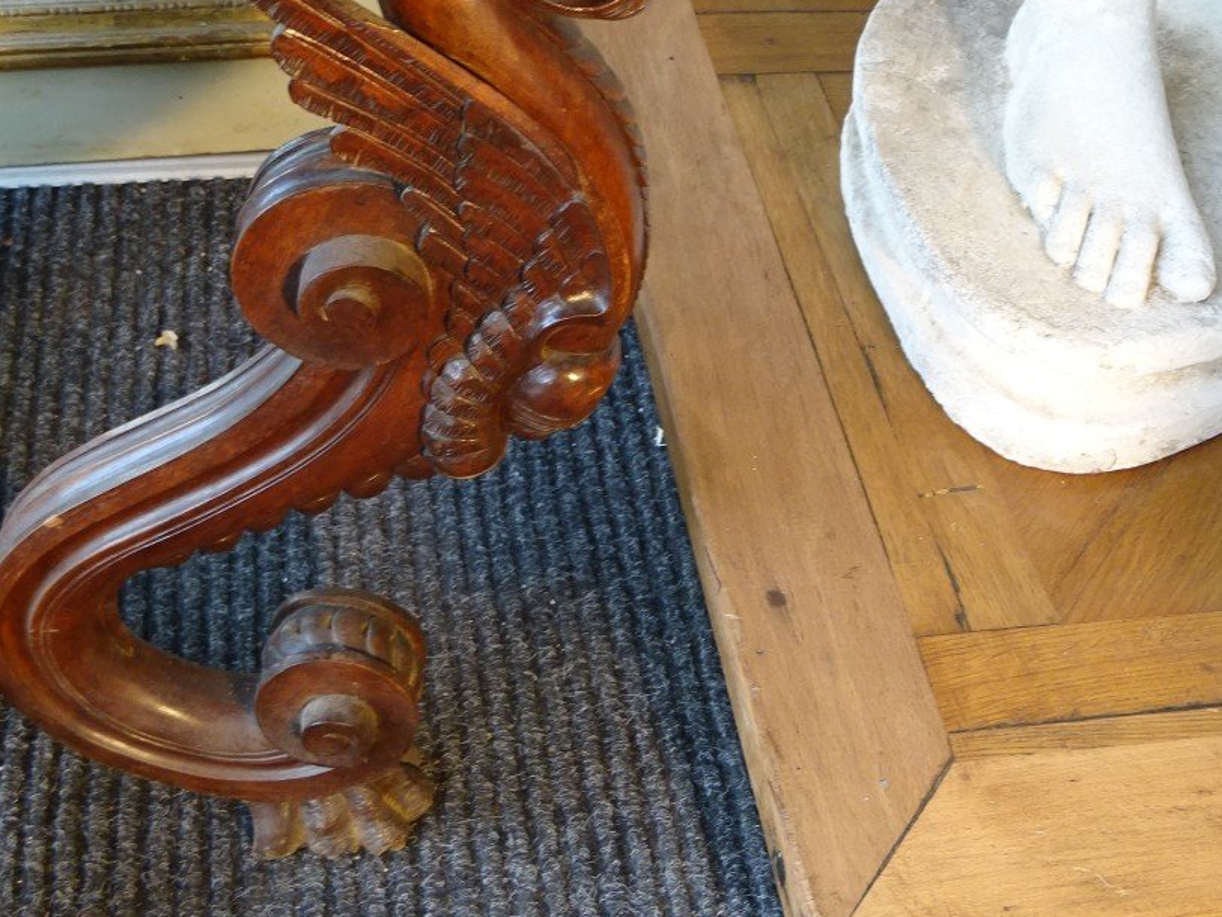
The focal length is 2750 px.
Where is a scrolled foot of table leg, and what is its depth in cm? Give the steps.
Location: (346, 816)
Opposite edges: (253, 842), (434, 792)
Size in pixels = sqrt((434 - 253)^2 + (842 - 792)^2) = 188 px
True size: about 10.2 cm
Depth = focal length * true size / size in pixels = 2750 * 10.2 / 188 = 149.2 cm
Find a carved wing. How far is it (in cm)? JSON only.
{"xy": [449, 188], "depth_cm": 126.0}
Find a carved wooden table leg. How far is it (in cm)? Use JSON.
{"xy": [419, 151], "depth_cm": 124.6}
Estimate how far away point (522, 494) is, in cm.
171.8
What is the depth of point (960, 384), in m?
1.611
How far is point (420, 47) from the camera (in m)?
1.220
